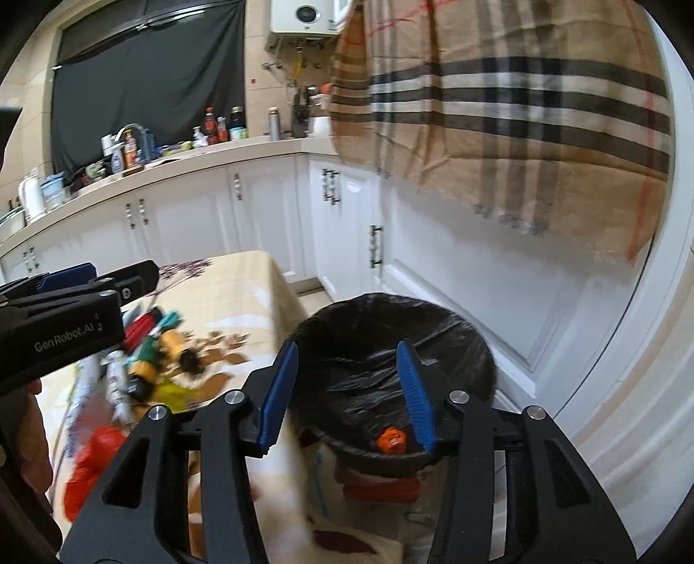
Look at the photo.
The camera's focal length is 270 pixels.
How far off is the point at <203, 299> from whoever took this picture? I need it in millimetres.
305 millimetres or so.
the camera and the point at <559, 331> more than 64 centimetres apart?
No.
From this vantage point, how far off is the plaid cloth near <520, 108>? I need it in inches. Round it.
I'd estimate 8 inches.
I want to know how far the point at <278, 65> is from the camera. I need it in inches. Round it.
It's roughly 47 inches from the lens.
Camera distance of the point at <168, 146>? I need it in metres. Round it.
1.20 metres, roughly.
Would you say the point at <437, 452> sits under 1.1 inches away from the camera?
No.
